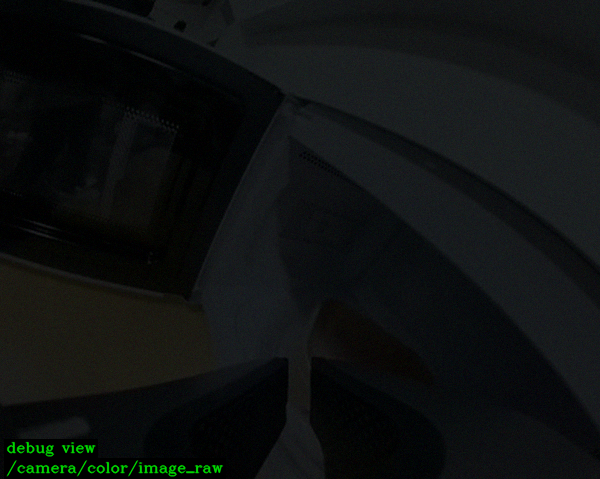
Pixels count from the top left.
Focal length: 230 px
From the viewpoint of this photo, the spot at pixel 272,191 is 20.3 cm away.
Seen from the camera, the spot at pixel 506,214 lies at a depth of 6.3 cm.
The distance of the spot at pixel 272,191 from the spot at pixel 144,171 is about 11.4 cm.
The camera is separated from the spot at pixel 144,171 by 17.4 cm.
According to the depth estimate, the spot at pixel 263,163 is 18.4 cm from the camera.
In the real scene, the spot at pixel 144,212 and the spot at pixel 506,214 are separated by 25.4 cm, point to point.
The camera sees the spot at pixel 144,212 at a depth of 19.5 cm.
